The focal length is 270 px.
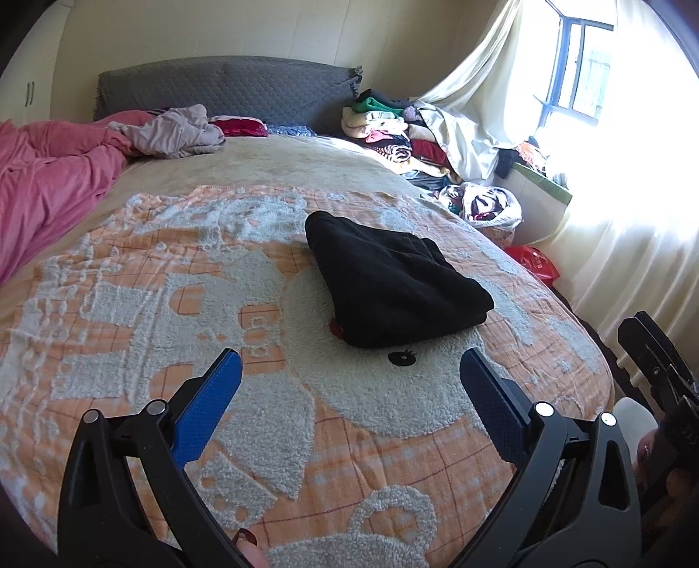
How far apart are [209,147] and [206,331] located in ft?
3.387

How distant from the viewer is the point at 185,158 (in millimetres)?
870

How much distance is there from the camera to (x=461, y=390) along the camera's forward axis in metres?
0.261

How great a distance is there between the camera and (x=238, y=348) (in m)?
0.253

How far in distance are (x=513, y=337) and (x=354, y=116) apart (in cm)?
185.4

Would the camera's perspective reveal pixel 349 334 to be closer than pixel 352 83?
Yes

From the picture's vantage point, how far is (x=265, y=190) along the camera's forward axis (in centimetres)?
62.5

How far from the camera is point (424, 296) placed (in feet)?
0.942

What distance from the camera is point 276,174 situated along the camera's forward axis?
2.569ft

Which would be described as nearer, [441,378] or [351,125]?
[441,378]

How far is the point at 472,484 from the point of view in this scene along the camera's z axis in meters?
0.173

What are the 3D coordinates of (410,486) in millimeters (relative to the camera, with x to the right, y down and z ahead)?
(51, 172, 170)

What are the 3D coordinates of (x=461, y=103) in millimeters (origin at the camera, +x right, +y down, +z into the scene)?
(899, -1394, 1680)

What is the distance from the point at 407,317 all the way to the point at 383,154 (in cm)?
154.3

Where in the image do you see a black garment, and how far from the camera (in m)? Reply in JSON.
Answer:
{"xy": [393, 279], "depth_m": 0.295}

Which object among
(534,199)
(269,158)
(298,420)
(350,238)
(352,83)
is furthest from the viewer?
(352,83)

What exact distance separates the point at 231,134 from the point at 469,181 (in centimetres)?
164.4

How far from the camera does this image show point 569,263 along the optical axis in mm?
1207
